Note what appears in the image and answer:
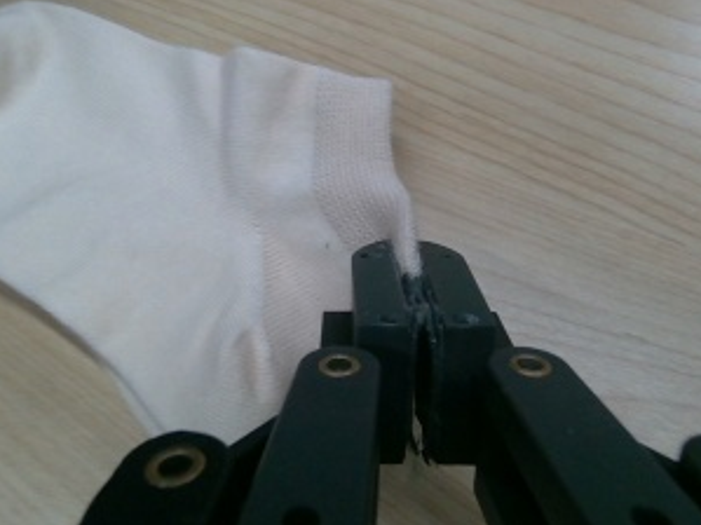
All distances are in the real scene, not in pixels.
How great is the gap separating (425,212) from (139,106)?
8.5cm

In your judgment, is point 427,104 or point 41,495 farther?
point 427,104

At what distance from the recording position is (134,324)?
0.336ft

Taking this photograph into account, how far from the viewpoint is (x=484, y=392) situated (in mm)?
72

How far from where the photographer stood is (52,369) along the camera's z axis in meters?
0.125

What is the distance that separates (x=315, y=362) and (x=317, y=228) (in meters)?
0.039

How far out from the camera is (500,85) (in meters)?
0.138

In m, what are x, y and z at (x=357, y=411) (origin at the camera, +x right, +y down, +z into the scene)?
(0.001, 0.018, 0.061)

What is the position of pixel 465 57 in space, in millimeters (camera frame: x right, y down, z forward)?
(33, -59, 144)

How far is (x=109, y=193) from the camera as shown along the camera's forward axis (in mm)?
128

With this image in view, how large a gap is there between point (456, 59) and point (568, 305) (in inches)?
3.04

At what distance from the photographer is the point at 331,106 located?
115 millimetres

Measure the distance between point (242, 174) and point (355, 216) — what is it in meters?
0.032

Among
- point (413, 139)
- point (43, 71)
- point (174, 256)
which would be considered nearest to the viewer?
point (174, 256)

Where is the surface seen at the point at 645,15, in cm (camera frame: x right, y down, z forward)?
(8.3, -7.0, 14.0)

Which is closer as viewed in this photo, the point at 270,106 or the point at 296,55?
the point at 270,106

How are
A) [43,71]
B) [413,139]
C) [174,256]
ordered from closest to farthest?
[174,256]
[413,139]
[43,71]

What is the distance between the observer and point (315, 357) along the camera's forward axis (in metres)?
0.071

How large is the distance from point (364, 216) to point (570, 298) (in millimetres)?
50

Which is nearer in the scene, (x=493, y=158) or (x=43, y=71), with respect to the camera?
(x=493, y=158)

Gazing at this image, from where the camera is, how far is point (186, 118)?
0.135 m

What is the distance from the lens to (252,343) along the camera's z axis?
95 millimetres

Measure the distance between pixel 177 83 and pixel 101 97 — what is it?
0.026 m
